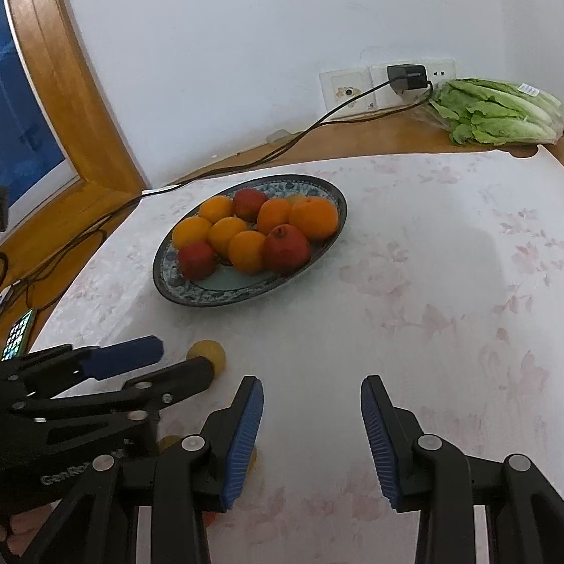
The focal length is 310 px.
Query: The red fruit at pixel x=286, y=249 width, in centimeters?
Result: 3.2
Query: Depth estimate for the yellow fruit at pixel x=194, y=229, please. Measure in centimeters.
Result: 24.5
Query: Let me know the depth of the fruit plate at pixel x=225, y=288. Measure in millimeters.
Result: 224
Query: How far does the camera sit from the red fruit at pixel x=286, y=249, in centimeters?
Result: 19.8
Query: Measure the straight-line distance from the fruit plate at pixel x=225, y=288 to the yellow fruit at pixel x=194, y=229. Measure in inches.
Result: 2.6
